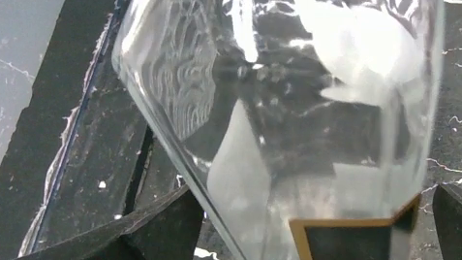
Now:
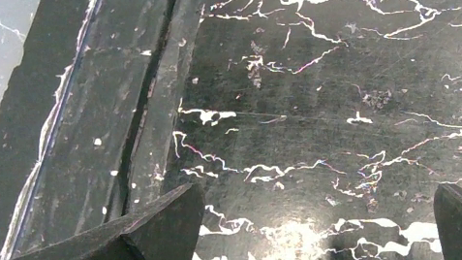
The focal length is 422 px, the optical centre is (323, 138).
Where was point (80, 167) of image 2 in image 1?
[84, 210]
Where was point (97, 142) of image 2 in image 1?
[101, 184]
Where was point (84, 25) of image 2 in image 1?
[91, 66]
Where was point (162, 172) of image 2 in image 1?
hidden
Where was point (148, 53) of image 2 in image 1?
hidden
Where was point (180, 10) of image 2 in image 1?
hidden
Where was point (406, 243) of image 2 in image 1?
out of view
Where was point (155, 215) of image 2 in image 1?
on the gripper
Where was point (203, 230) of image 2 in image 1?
out of view
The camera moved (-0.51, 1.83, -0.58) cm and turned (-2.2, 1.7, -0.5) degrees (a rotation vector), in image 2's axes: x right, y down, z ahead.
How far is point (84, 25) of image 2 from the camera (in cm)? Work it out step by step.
In image 1: (91, 66)
Lens distortion: small
With the camera's turn undone = (91, 66) rotated by (2.2, -1.7, 0.5) degrees = (73, 46)
Disparity in y = 46 − 25 = 21 px
Pixels from centre = 46 − 138 = -92 px
Depth = (focal length × move down − pixels from centre × move ahead) / disparity = (422 × 1.83 − (-92) × (-0.58)) / 21 = (772.26 − 53.36) / 21 = 718.9 / 21 = 34.2 cm
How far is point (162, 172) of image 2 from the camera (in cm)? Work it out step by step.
In image 1: hidden, so can't triangulate
Depth by eye ≈ 29.7 cm
